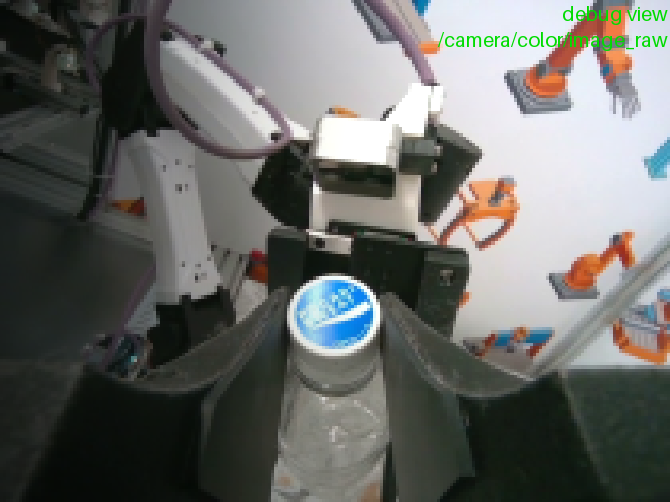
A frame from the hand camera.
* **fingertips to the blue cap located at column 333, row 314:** 2.5 centimetres
